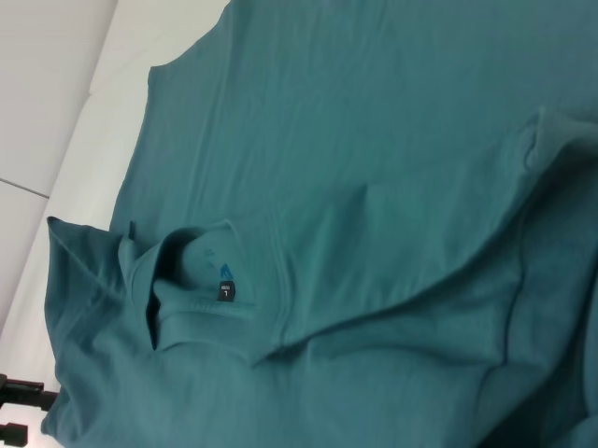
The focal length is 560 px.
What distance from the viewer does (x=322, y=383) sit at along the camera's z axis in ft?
0.91

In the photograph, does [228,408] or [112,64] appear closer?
[228,408]

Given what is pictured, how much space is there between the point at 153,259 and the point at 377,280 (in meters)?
0.21

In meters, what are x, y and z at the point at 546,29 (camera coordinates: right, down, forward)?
(0.111, -0.090, 0.262)

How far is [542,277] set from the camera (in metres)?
0.23

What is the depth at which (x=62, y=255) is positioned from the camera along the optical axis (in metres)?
0.51

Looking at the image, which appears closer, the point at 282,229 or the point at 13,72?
the point at 282,229

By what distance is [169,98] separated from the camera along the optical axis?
616 millimetres

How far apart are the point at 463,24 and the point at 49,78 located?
830mm

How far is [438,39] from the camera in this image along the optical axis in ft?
1.02

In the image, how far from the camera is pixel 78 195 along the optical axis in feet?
2.60

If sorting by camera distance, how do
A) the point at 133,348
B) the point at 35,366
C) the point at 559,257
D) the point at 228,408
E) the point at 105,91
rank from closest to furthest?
the point at 559,257, the point at 228,408, the point at 133,348, the point at 35,366, the point at 105,91

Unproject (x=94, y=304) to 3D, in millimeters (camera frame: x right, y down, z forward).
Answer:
(-184, 69, 502)

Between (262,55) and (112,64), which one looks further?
(112,64)

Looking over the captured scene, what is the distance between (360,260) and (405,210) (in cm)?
3.4

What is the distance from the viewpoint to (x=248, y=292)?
35.1 centimetres

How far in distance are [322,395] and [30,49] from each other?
0.88 metres

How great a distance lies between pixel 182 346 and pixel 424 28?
0.26 m

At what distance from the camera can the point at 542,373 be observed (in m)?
0.21

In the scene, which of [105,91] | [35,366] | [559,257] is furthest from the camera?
[105,91]

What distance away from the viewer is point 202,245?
1.290 feet

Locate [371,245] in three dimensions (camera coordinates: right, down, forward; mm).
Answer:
(34, 9, 286)

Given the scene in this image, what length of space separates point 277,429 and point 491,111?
7.50 inches
